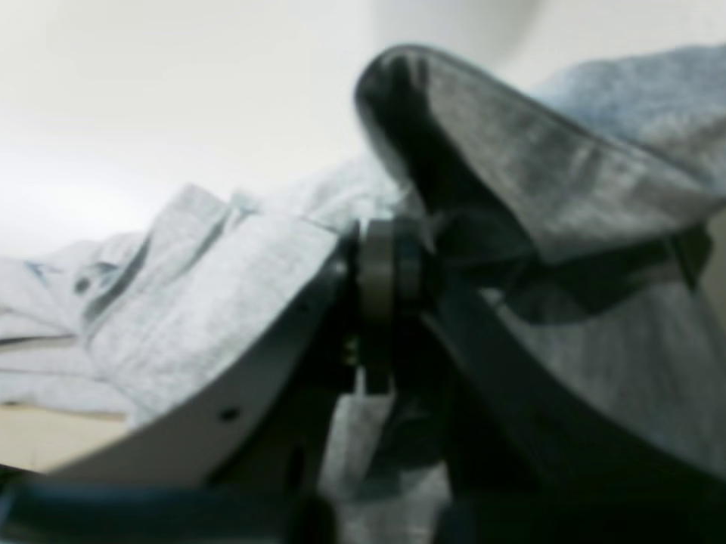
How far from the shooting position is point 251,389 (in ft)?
0.21

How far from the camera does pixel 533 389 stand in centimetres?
6.2

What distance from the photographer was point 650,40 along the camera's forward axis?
135 millimetres

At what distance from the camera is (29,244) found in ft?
1.12

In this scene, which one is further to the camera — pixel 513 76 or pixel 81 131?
pixel 81 131

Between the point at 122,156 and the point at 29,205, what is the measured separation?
5.07 inches

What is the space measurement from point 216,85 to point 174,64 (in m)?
0.05

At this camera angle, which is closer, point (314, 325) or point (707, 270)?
point (314, 325)

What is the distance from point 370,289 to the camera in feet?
0.30

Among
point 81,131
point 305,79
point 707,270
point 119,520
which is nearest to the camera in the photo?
point 119,520

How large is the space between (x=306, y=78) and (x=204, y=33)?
91 millimetres

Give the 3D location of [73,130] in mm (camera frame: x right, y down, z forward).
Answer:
(-217, -107, 322)

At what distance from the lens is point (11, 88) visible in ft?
1.26

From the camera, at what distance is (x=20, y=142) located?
1.200 feet

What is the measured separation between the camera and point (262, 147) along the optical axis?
0.728 feet

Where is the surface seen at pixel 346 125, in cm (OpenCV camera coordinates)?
(-0.7, -6.9, 19.6)

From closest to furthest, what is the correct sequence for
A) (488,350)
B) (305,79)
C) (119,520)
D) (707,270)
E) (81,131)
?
(119,520), (488,350), (707,270), (305,79), (81,131)

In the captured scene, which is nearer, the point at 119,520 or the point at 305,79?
the point at 119,520

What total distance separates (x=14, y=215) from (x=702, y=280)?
463mm

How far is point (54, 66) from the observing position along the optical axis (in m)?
0.35

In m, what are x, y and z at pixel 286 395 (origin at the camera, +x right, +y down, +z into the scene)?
(-0.012, 0.019, 0.066)

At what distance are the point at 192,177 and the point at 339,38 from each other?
11.5cm

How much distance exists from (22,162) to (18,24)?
5.42 inches
